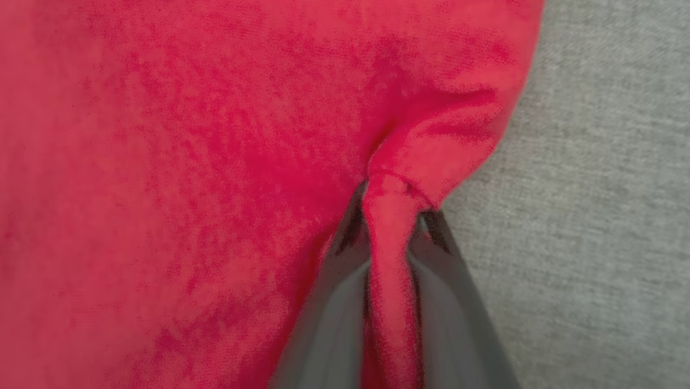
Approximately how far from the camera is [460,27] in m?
0.10

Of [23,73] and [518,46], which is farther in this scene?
[23,73]

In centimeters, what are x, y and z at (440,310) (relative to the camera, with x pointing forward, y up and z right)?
(6.9, -1.9, 1.6)

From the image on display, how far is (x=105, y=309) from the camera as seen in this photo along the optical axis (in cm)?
10.9

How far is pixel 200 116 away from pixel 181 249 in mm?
34

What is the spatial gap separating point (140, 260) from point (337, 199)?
52 millimetres

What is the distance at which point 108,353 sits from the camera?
107 millimetres

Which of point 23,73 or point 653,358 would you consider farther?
point 23,73

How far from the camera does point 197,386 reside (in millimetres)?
104

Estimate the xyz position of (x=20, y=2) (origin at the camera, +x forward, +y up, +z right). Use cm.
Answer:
(11.5, 5.3, -9.0)

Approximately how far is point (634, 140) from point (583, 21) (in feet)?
0.11

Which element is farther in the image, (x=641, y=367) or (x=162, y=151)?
(x=162, y=151)

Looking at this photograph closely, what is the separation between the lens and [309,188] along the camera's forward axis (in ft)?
0.34

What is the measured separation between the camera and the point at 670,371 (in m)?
0.09

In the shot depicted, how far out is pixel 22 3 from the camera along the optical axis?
0.379 ft

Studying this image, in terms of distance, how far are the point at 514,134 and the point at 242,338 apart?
81 millimetres

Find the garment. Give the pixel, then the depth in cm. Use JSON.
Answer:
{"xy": [130, 150], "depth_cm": 11.3}

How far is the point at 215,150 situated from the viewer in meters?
0.11
